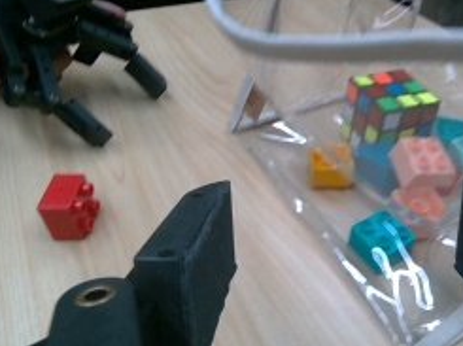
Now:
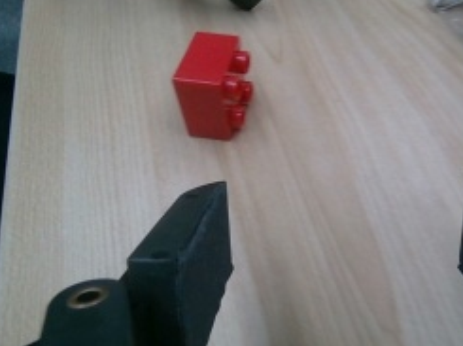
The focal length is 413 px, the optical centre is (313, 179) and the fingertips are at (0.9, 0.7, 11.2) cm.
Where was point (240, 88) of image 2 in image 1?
[86, 206]
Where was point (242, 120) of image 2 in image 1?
[92, 225]
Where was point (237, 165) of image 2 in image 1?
[88, 255]
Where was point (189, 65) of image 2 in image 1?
[49, 196]
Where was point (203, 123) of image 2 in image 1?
[63, 231]
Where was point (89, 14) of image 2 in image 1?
out of view
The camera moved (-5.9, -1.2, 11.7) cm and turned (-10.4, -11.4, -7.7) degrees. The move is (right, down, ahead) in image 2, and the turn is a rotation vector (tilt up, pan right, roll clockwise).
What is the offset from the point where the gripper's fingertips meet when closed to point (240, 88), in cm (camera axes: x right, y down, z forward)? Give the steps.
Same point in image 1: (86, 206)
Lens distortion: small
With the camera's turn undone = (86, 206) rotated by (10.4, 11.4, 7.7) degrees = (185, 108)
Parallax in x = 185 - 240 = -55 px
Pixels from centre = 185 - 313 = -128 px
Depth = (focal length * move right - pixels from centre * move ahead) / parallax = (413 * (-5.9) - (-128) * 11.7) / (-55) = (-2436.7 - (-1497.6)) / (-55) = -939.1 / (-55) = 17.1 cm
Right of the camera = (x - centre x) * depth / focal length = (240 - 313) * 17.1 / 413 = -3.0 cm
Down from the camera = (y - centre y) * depth / focal length = (88 - 179) * 17.1 / 413 = -3.8 cm
From the fingertips = (right, down, depth) - fingertips = (-3.0, -3.8, 17.1) - (0.9, 0.7, 11.2) = (-3.9, -4.5, 5.9) cm
Would closing now pinch that exact spot? no
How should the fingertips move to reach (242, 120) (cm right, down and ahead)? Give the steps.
Same point in image 1: (92, 225)
Lens distortion: small
With the camera's turn undone = (92, 225) rotated by (10.4, 11.4, 7.7) degrees = (189, 127)
Parallax in x = 189 - 242 = -53 px
Pixels from centre = 189 - 313 = -124 px
Depth = (focal length * move right - pixels from centre * move ahead) / parallax = (413 * (-5.9) - (-124) * 11.7) / (-53) = (-2436.7 - (-1450.8)) / (-53) = -985.9 / (-53) = 18.6 cm
Right of the camera = (x - centre x) * depth / focal length = (242 - 313) * 18.6 / 413 = -3.2 cm
Down from the camera = (y - centre y) * depth / focal length = (120 - 179) * 18.6 / 413 = -2.7 cm
From the fingertips = (right, down, depth) - fingertips = (-3.2, -2.7, 18.6) - (0.9, 0.7, 11.2) = (-4.1, -3.4, 7.4) cm
Would closing now pinch that exact spot? no
